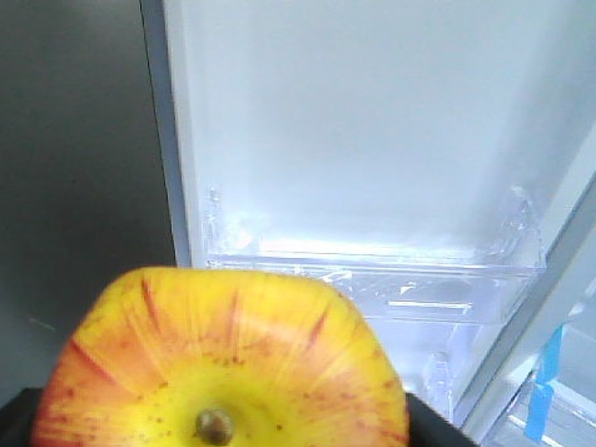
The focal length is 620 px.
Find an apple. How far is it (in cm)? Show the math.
Pixel: (220, 437)
Opposite edges: (31, 434), (407, 434)
Apparent size = 407 - 31 = 376 px
Real size: about 5.8 cm
Distance from the camera = focal length * real size / apparent size = 620 * 5.8 / 376 = 9.6 cm
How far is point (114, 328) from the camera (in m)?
0.103
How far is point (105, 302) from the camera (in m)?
0.108
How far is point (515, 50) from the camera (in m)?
0.451
